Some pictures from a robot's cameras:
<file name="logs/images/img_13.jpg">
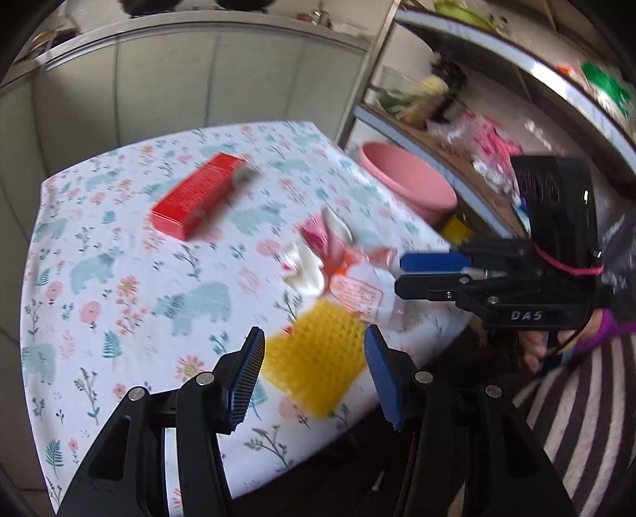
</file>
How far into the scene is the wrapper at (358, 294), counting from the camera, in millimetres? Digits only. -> 185
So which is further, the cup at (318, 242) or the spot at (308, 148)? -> spot at (308, 148)
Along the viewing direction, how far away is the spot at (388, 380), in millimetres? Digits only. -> 82
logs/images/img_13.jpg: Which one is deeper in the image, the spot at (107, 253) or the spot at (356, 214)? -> spot at (356, 214)
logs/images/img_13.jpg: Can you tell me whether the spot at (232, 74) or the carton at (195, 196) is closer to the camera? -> carton at (195, 196)
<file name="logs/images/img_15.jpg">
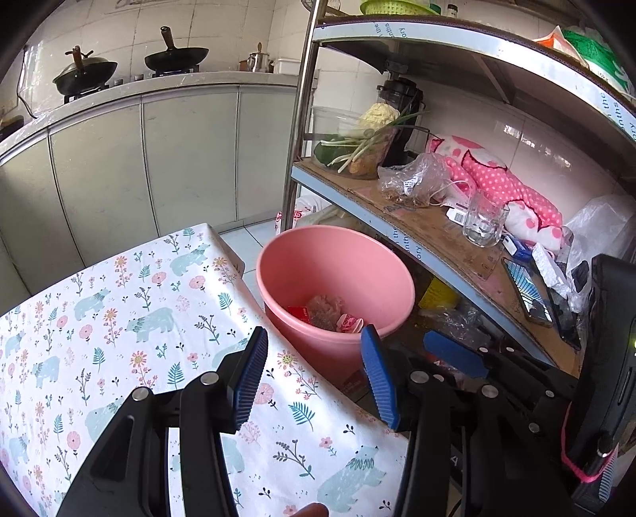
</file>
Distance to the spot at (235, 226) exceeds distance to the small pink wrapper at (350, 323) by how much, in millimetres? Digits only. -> 715
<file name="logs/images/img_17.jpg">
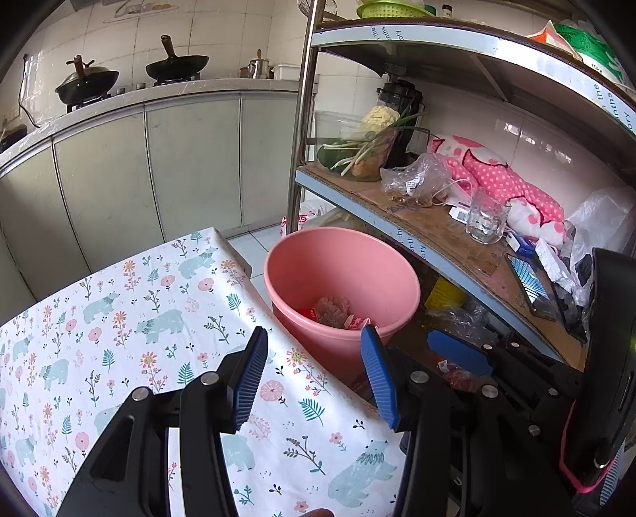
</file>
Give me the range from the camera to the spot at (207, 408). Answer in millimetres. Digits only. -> 61
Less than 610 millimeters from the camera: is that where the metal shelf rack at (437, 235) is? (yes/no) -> yes
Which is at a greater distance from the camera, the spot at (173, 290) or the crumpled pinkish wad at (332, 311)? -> crumpled pinkish wad at (332, 311)
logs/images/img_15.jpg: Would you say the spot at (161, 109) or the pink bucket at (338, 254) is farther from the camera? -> spot at (161, 109)
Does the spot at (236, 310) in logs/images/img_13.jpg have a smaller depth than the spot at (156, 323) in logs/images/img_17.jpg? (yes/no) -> yes
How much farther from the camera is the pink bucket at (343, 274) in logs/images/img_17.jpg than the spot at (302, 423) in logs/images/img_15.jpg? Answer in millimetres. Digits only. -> 289
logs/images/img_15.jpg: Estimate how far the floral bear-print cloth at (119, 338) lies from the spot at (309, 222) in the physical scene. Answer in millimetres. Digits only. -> 543
